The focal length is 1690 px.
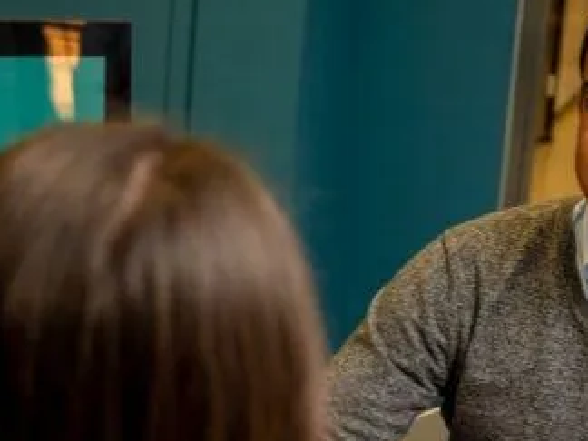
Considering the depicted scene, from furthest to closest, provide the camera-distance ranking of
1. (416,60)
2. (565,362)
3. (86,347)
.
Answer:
(416,60), (565,362), (86,347)

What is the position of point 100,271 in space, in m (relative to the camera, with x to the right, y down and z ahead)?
(-0.09, 0.02, 0.77)

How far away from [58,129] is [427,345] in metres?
1.10

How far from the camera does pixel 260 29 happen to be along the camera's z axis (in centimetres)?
364

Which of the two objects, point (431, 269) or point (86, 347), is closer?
point (86, 347)

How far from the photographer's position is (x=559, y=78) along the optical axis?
157 inches

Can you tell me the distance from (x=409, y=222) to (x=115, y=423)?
321cm

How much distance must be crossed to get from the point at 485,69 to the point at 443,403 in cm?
203

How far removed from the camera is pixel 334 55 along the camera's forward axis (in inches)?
152

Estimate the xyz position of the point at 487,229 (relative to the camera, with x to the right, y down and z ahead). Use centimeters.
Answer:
(23, 1, 197)

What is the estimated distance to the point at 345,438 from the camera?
5.95ft

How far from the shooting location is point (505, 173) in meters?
3.93

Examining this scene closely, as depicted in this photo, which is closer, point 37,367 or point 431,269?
point 37,367

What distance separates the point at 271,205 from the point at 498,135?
10.2 feet

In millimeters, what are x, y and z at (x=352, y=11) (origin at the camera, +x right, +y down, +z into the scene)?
(137, -484, 3943)

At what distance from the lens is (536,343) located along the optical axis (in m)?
1.87

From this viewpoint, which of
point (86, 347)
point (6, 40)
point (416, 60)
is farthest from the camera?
point (416, 60)

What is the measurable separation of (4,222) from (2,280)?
3 cm

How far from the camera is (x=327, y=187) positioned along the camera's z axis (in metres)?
3.95

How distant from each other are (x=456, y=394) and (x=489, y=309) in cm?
11

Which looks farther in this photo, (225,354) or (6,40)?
(6,40)

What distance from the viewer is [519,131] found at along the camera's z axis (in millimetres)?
3960

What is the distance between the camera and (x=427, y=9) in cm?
390
